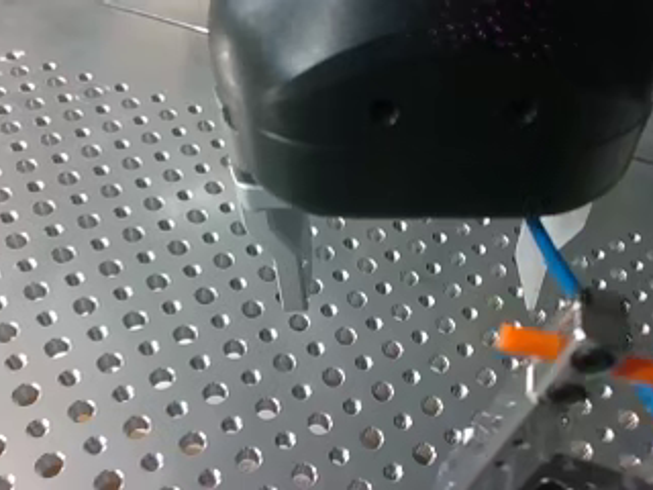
Distance from camera to the orange-tabbed fork clip at <588, 339>: does it exceed 0.03 m?
a) No b) Yes
b

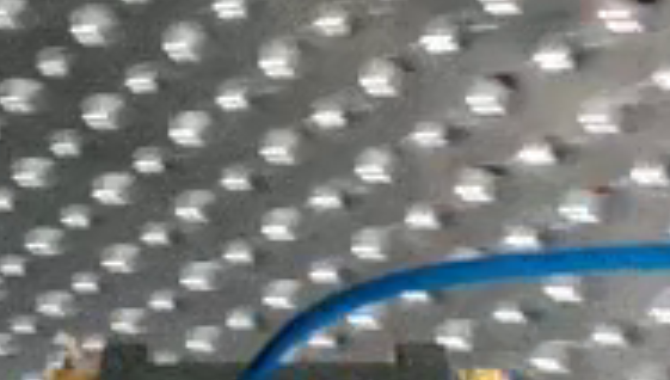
Distance from camera to the spot at pixel <635, 105>: does it exceed 0.3 m?
a) Yes b) No
b

